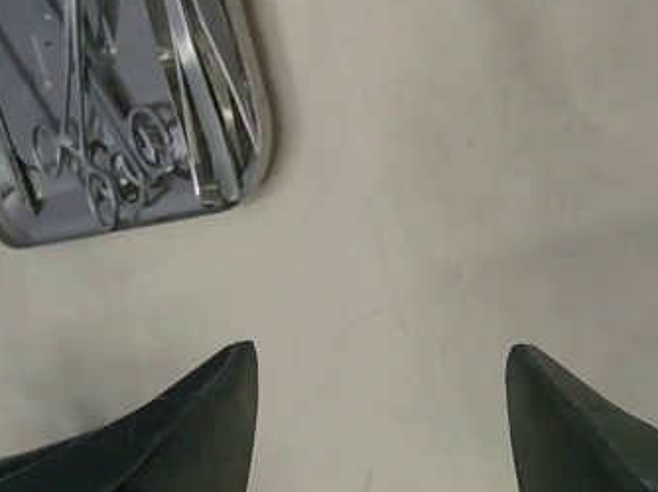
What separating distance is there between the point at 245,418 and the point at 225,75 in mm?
162

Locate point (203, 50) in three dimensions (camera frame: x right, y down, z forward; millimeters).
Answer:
(-43, -68, 275)

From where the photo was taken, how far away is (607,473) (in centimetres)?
8.1

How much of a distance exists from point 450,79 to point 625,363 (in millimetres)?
91

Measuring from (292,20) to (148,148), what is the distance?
9.8 centimetres

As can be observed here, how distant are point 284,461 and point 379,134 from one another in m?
0.153

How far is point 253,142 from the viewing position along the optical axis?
26.9 cm

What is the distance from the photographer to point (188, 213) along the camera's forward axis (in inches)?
12.18

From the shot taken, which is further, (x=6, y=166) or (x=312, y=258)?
(x=6, y=166)

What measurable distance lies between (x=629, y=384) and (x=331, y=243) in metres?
0.109

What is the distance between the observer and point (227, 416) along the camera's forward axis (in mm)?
122

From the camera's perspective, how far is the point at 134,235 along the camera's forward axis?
351 mm

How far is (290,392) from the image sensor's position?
305mm

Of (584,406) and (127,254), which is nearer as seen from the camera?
(584,406)

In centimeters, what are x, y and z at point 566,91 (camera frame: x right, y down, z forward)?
(6.0, -3.9, 19.1)

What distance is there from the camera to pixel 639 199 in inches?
7.31

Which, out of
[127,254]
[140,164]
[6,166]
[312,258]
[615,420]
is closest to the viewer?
[615,420]

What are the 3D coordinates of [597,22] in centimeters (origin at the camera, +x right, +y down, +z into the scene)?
(6.4, -5.3, 18.1)

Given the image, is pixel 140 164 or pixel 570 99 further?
pixel 140 164

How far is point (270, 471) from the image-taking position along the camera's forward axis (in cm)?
33.0

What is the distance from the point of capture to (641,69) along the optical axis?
0.581ft

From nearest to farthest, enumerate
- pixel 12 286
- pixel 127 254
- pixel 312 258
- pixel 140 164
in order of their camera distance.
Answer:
pixel 312 258
pixel 140 164
pixel 127 254
pixel 12 286

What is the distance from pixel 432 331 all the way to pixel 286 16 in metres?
0.111
